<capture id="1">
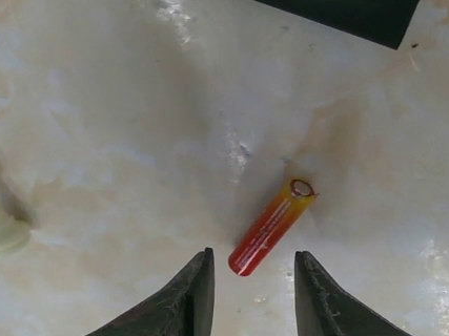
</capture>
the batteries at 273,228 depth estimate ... 15.1cm
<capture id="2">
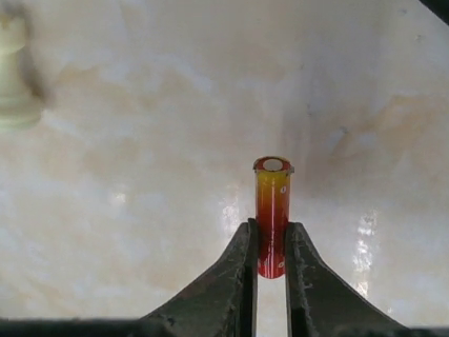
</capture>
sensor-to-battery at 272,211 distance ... 13.4cm
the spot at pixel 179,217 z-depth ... 19.2cm
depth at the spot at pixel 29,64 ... 17.7cm
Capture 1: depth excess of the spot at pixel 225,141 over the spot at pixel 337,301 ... 5.0cm
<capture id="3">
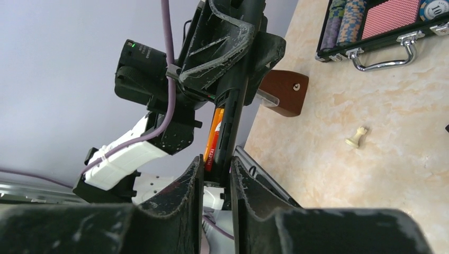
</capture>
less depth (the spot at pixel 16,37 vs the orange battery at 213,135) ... The orange battery at 213,135
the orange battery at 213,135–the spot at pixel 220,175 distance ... 2.8cm
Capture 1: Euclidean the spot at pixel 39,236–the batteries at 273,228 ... 10.7cm
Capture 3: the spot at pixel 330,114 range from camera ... 48.7cm
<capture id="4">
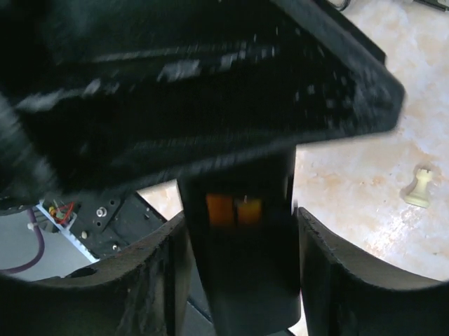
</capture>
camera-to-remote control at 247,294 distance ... 11.8cm
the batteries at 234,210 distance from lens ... 10.1cm
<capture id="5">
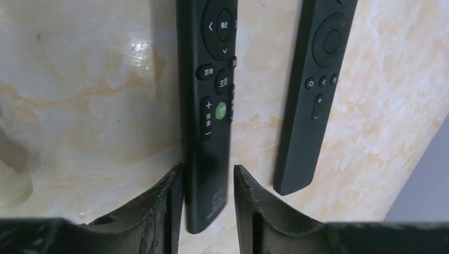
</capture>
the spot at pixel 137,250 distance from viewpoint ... 5.9cm
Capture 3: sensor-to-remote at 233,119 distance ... 14.3cm
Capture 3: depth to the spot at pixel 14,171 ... 67.5cm
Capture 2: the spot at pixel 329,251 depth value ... 16.9cm
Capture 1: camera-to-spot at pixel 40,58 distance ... 15.2cm
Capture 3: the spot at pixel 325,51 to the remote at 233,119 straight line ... 43.7cm
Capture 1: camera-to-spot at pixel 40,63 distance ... 15.3cm
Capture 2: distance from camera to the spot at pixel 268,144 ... 15.4cm
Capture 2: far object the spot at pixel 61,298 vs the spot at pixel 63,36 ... The spot at pixel 61,298
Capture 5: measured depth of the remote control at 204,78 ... 11.7cm
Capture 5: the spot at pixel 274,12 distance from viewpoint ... 14.6cm
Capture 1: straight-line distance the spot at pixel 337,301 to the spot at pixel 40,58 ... 11.9cm
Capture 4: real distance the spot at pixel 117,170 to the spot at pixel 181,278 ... 6.6cm
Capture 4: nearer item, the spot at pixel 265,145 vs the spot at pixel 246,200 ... The spot at pixel 265,145
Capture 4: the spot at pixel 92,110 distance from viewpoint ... 6.4cm
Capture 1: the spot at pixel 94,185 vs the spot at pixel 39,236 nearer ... The spot at pixel 94,185
